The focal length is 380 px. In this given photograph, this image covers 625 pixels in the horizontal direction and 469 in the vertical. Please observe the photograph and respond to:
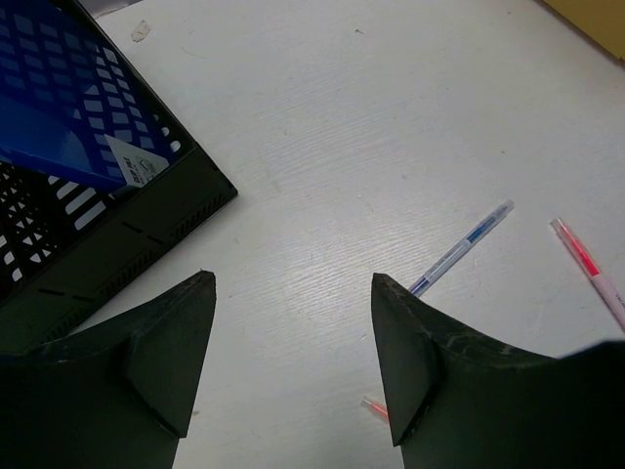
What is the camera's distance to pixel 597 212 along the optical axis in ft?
1.031

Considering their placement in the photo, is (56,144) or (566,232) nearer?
(56,144)

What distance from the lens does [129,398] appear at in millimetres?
80

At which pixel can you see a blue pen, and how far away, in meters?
(461, 248), 0.324 meters

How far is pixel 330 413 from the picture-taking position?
30.6 cm

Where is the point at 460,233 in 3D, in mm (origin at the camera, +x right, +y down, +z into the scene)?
(134, -4, 330)

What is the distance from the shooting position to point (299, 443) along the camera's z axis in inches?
11.96

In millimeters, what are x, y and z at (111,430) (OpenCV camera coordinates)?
(-37, 37, 73)

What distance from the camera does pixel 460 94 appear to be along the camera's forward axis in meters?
0.368

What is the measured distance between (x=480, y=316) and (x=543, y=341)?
0.158ft

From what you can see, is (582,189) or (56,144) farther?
(582,189)

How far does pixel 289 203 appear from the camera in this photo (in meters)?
0.366

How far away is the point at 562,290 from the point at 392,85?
24.2cm

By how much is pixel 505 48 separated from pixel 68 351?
439 mm

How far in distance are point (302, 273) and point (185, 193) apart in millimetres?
122

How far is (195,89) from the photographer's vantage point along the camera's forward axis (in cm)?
42.8

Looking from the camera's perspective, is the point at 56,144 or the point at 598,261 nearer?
the point at 56,144

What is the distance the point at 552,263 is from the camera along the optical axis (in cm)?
30.9
